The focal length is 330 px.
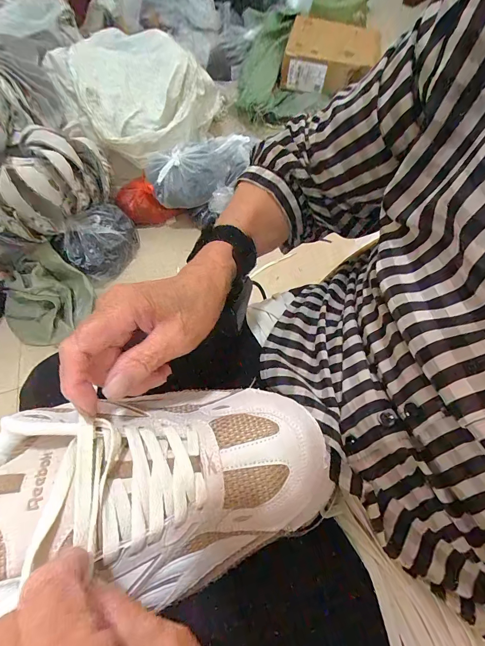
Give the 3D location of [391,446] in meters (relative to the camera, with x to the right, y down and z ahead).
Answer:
(0.105, 0.087, 0.229)

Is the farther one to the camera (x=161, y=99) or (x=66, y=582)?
(x=161, y=99)

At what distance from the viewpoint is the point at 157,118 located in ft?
3.316

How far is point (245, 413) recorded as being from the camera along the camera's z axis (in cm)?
23.9

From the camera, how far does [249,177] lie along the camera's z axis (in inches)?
12.41

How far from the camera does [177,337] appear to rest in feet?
0.692

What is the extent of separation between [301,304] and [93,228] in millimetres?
797

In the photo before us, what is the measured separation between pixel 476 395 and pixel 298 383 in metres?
0.141

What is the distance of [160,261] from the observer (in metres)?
1.045

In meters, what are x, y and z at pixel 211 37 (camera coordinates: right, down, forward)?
(-0.117, -1.080, 1.236)

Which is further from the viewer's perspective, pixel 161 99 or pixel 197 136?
pixel 197 136

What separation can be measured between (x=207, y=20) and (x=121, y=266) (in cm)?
116.7

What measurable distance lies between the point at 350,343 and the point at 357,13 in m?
1.704

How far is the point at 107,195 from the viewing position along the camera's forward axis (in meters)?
0.979

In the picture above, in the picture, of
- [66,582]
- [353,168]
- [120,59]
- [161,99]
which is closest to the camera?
[66,582]

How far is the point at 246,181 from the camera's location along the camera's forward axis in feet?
1.035

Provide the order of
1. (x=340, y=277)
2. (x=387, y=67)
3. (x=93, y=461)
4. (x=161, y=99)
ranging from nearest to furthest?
(x=93, y=461) → (x=387, y=67) → (x=340, y=277) → (x=161, y=99)

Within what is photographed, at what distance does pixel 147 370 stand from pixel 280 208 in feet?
0.687

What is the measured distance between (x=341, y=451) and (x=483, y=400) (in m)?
0.116

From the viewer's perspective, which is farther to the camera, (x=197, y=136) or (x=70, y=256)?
(x=197, y=136)

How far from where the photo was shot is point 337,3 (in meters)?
1.334

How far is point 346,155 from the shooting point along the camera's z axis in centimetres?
27.1

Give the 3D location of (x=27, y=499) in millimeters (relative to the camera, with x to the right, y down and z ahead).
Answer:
(-115, 95, 174)
